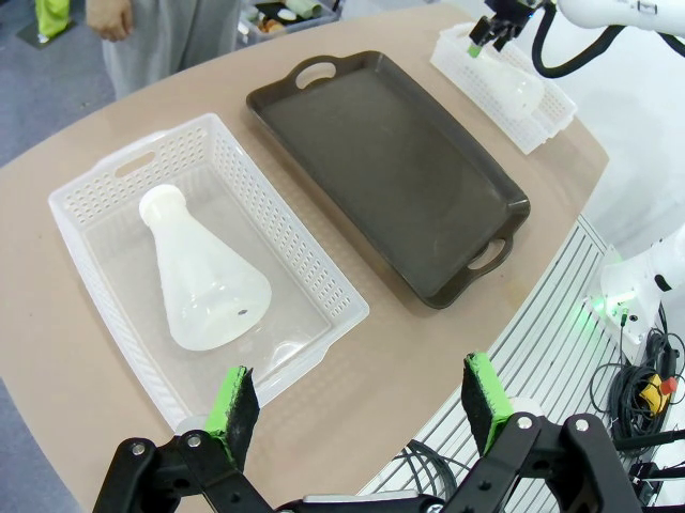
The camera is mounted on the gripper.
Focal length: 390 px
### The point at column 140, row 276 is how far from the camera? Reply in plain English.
The point at column 140, row 276 is at a depth of 38.7 cm.

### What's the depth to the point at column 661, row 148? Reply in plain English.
The scene depth at the point at column 661, row 148 is 104.8 cm.

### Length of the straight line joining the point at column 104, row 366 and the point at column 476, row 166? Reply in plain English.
Measured point to point, the point at column 104, row 366 and the point at column 476, row 166 are 59.3 cm apart.

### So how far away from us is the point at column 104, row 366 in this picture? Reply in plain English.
The photo places the point at column 104, row 366 at a depth of 34.2 cm.

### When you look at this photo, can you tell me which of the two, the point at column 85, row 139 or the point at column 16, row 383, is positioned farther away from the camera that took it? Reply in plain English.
Of the point at column 85, row 139 and the point at column 16, row 383, the one sitting further away is the point at column 85, row 139.

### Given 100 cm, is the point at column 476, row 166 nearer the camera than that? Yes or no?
Yes.

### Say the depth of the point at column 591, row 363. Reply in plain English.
The camera's distance to the point at column 591, row 363 comes out to 70.0 cm.

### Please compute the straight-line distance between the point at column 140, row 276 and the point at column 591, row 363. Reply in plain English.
As the crow flies, the point at column 140, row 276 to the point at column 591, row 363 is 84.8 cm.

